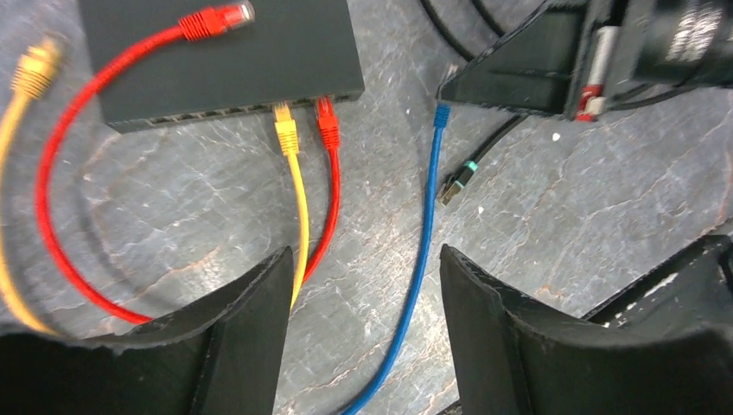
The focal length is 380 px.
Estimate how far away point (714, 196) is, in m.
0.368
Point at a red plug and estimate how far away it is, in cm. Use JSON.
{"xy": [207, 23], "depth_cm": 21.9}
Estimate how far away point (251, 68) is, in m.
0.235
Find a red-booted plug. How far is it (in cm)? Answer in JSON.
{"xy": [327, 117], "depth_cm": 25.5}
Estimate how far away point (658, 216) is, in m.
0.348
